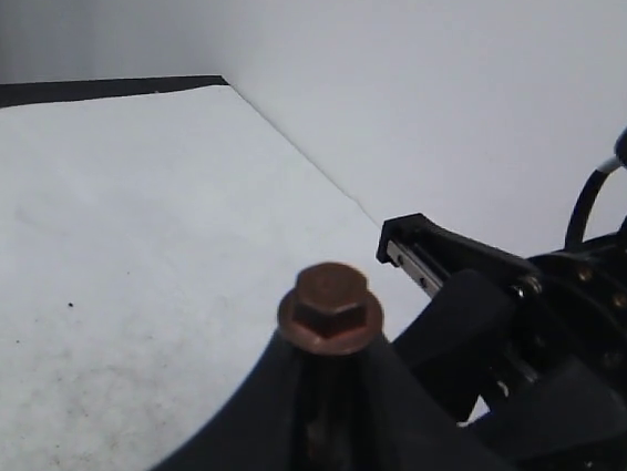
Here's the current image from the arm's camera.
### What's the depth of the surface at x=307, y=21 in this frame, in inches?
It's 29.9 in away.

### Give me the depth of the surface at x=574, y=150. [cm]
Estimated at 63.4 cm.

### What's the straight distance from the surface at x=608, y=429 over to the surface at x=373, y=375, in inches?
The distance is about 2.7 in.

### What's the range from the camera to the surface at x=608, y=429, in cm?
Close to 12.6 cm.

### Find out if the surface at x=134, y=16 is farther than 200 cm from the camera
No.

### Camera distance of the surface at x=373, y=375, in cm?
The surface at x=373, y=375 sits about 9.3 cm away.

